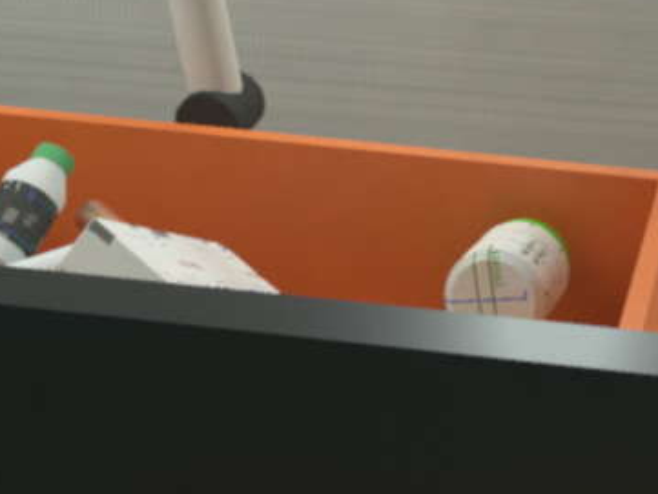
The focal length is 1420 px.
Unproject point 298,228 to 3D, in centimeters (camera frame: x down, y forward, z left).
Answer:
(-1.4, 110.4, 2.3)

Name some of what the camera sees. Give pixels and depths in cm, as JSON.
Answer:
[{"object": "bottle", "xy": [20, 210], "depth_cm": 101.8}, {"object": "jar", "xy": [511, 272], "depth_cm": 93.0}]

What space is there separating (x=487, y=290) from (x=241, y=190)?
0.815 ft

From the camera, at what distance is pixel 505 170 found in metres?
1.023

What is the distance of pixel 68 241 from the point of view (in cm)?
117.9

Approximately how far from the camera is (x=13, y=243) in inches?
39.66

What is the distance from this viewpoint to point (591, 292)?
104.7 cm

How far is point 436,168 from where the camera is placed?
104.1 cm

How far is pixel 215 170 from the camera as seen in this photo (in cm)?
110.3

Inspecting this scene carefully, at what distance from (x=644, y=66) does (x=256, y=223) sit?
1.737 ft

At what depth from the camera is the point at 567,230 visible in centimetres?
102.9

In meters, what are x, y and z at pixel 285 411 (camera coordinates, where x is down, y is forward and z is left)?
(0.043, 0.379, 0.011)

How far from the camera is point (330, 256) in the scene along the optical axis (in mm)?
1105
